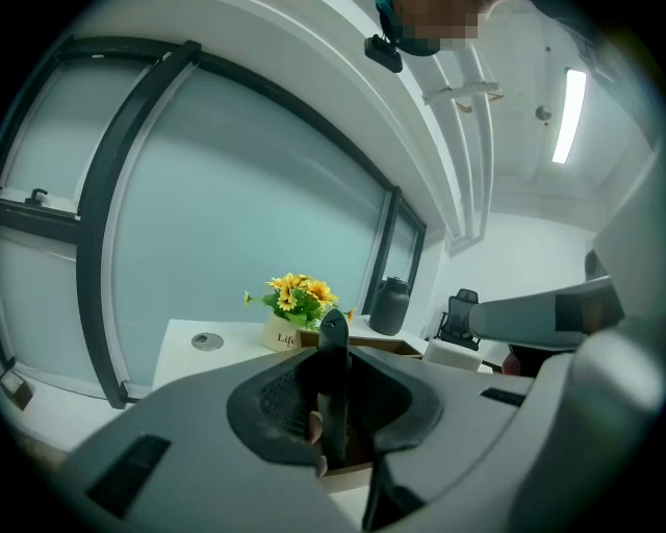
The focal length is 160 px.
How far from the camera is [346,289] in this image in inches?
46.05

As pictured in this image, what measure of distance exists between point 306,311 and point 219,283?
1.801 ft

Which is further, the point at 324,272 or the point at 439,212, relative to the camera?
the point at 439,212

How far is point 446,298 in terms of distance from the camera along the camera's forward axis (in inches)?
88.59

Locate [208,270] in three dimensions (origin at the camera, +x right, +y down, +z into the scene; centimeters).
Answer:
(-53.5, 0.9, 58.3)

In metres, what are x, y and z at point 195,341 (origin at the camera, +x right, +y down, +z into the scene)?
(-0.269, 0.146, 0.235)

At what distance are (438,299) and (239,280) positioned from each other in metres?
2.82

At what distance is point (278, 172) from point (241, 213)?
277mm

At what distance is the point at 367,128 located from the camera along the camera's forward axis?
710 mm

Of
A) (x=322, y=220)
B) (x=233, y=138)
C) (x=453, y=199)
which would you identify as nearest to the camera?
(x=233, y=138)

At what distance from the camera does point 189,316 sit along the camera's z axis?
0.55 m

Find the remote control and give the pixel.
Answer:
[334, 374]

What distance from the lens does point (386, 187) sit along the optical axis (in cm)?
122.6

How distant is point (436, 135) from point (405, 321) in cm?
193.3

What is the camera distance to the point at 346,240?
1.07 metres

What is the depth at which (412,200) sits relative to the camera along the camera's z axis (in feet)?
4.47

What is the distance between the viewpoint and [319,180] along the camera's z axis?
0.85m

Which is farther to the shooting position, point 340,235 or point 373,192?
point 373,192
